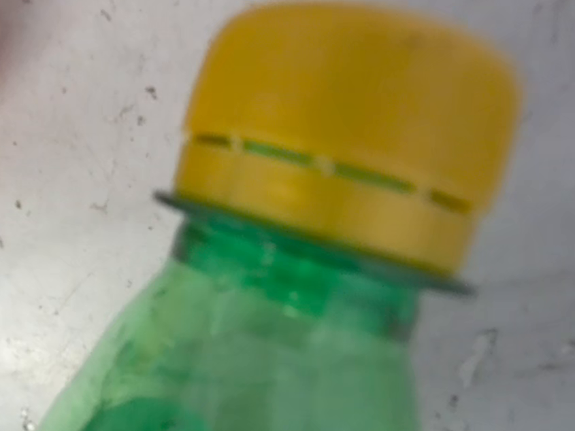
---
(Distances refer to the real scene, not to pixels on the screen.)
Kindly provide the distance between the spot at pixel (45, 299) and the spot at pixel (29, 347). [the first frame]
About 1.2 cm

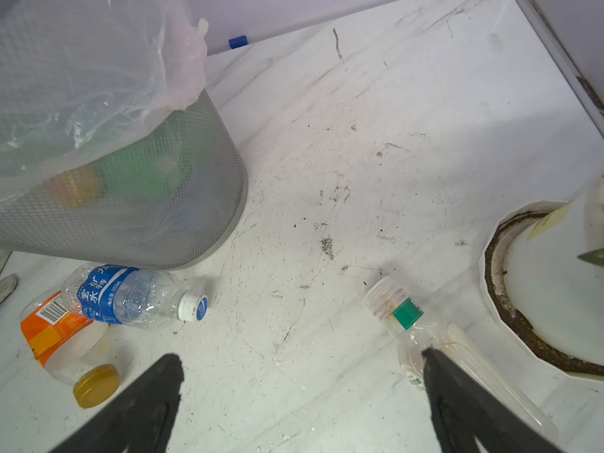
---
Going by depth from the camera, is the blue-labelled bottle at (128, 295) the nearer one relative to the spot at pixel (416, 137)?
Yes

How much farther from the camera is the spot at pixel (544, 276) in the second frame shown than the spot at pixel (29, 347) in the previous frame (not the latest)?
11.5 cm

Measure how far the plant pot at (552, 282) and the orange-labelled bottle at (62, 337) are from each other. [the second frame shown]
About 52.0 cm

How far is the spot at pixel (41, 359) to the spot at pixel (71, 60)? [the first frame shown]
About 6.7 cm

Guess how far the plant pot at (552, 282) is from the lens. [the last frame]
About 20.3 cm

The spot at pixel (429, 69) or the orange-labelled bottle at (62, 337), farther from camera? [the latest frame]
The spot at pixel (429, 69)

